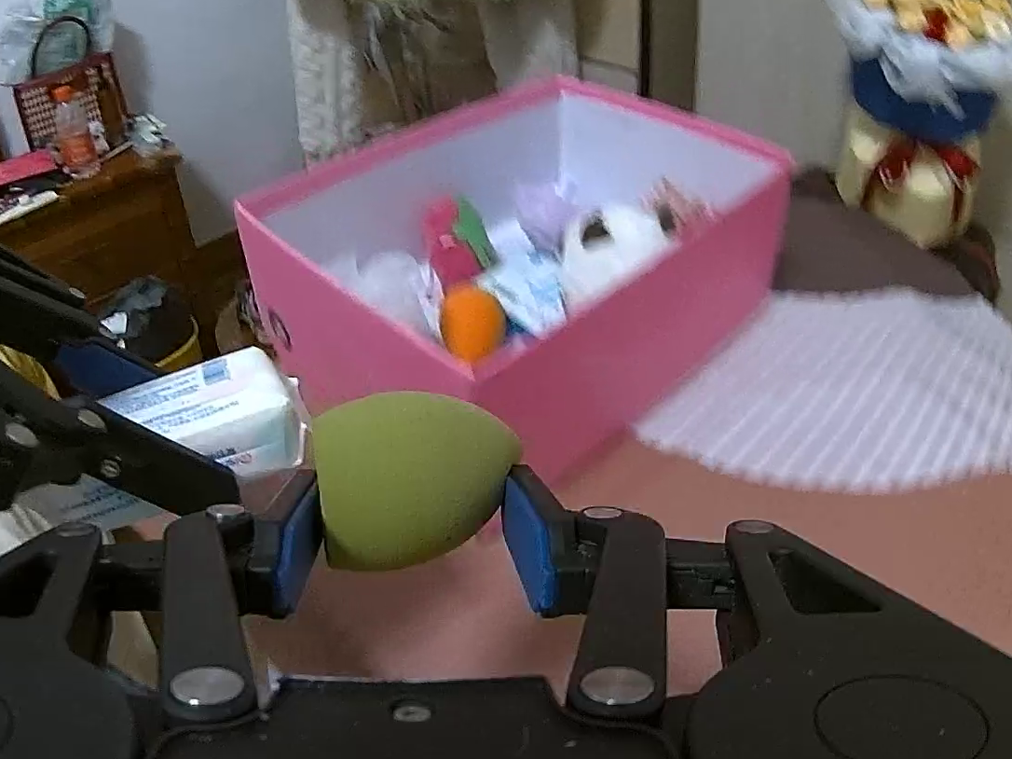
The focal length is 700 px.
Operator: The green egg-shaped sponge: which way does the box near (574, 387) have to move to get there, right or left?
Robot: left
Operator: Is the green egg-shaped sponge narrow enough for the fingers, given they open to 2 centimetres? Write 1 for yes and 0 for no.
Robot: 0
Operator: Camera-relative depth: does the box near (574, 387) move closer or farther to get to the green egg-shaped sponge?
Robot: closer
